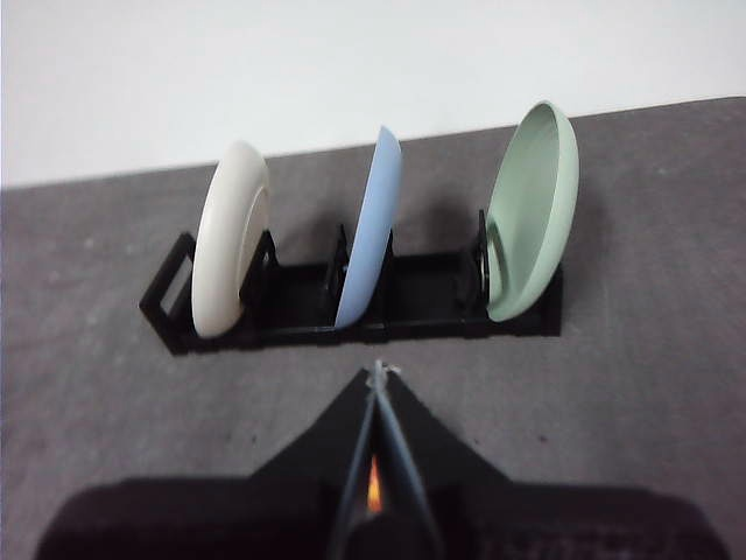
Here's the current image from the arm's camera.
Prompt: Checking alignment with the yellow plate at (230, 251): does the arm go left or right?
Response: Left, no doubt.

Prompt: In order to align with the plate rack at (303, 322), should the arm translate left or right?
Response: For the plate rack at (303, 322), it's left.

